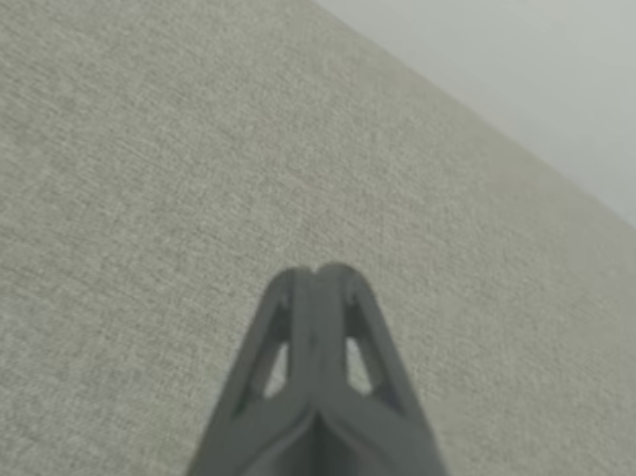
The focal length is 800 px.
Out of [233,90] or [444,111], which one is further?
[444,111]

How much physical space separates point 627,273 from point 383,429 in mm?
381

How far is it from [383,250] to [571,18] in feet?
1.299

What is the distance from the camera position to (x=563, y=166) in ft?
2.272

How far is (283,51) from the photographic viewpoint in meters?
0.363

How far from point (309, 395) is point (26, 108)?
7.37 inches

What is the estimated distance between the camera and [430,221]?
1.097 ft

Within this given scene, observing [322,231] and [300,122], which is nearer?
[322,231]

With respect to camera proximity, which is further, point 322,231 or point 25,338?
point 322,231

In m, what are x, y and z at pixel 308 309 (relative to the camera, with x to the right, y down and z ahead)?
(-0.001, 0.009, 0.097)

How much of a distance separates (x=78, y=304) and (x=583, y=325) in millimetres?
233

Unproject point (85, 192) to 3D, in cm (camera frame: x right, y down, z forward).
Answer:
(-6.7, -1.3, 23.3)

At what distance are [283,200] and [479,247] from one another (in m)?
0.103

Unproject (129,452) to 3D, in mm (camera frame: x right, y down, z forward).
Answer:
(-45, 51, 192)

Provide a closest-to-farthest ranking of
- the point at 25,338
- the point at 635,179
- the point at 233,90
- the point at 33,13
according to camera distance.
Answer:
the point at 25,338 → the point at 33,13 → the point at 233,90 → the point at 635,179

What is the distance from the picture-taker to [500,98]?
0.657m

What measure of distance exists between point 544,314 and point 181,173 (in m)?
0.169

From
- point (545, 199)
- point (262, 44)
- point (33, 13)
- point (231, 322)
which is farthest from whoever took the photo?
point (545, 199)

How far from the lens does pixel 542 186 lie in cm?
43.8

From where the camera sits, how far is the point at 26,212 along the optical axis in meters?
0.217

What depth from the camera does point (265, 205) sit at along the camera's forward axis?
10.82 inches

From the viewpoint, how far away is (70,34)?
0.275 m

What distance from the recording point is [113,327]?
211 mm
